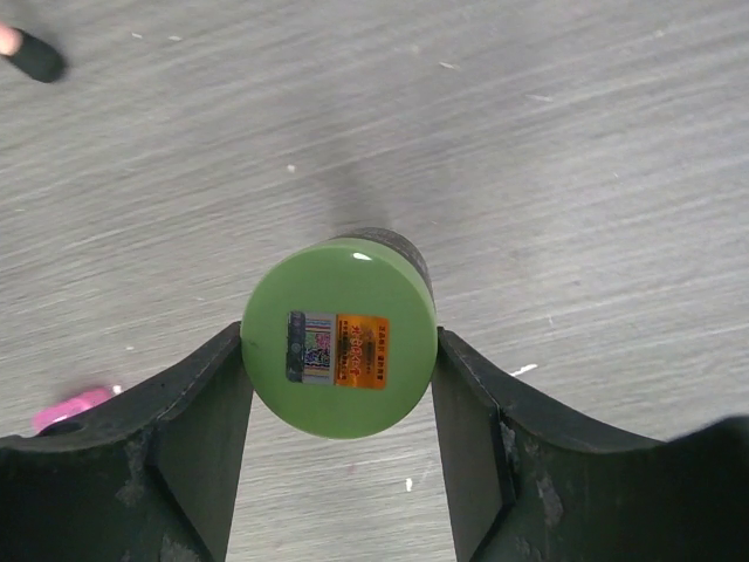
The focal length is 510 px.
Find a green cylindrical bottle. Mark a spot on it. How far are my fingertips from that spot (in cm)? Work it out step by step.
Where the fingertips would meet: pixel (340, 340), depth ≈ 14.9 cm
Green cylindrical bottle: pixel (338, 324), depth ≈ 12.5 cm
Forward = object depth - fingertip depth = 12.5 - 14.9 = -2.4 cm
Right of the fingertips ≈ 0.0 cm
Down from the fingertips ≈ -0.6 cm
Straight-line distance = √(forward² + right² + down²) = √((-2.4)² + 0.0² + (-0.6)²) = 2.5 cm
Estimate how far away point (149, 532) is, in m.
0.073
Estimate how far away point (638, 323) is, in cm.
26.6
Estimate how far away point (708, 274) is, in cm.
25.7
